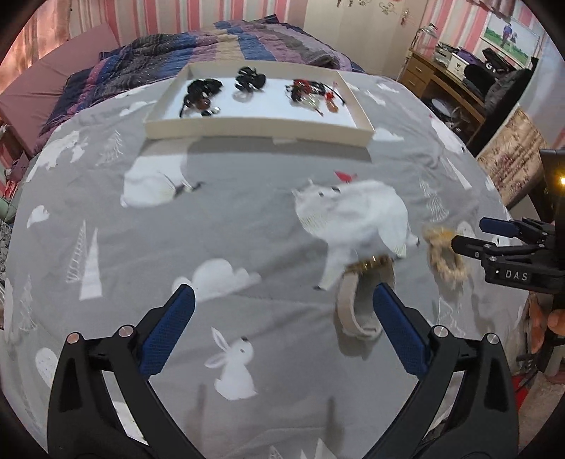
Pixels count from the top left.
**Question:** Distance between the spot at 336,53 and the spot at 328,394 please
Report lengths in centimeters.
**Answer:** about 162.6cm

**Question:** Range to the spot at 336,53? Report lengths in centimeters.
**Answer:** about 108.5cm

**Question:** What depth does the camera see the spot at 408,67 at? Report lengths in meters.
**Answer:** about 1.634m

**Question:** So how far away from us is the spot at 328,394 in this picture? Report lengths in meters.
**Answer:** about 0.142m

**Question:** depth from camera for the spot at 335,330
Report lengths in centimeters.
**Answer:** about 17.3cm

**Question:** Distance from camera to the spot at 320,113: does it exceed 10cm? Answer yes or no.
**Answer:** yes

